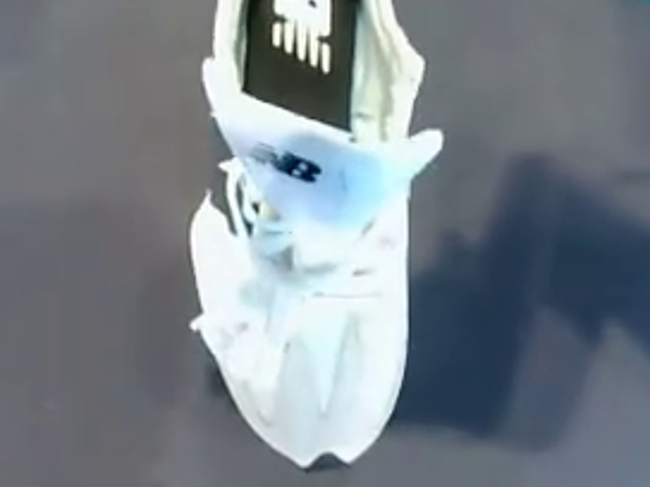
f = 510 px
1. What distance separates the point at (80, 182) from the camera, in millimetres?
273 mm
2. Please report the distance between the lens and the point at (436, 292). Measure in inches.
11.4 in
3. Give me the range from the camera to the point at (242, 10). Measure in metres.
0.222 m
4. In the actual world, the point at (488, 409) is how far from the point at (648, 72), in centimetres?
28.2 cm
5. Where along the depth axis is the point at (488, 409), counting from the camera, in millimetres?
287 mm
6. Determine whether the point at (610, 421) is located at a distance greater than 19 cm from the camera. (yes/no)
yes
